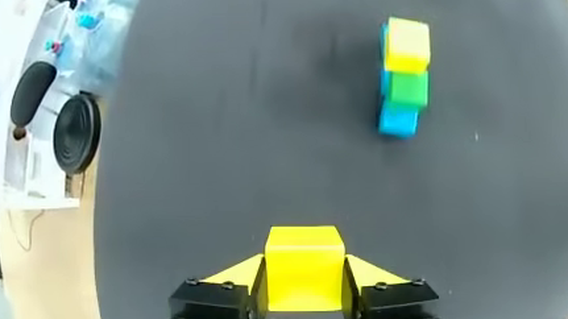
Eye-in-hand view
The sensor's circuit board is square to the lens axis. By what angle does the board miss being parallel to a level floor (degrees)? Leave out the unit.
13
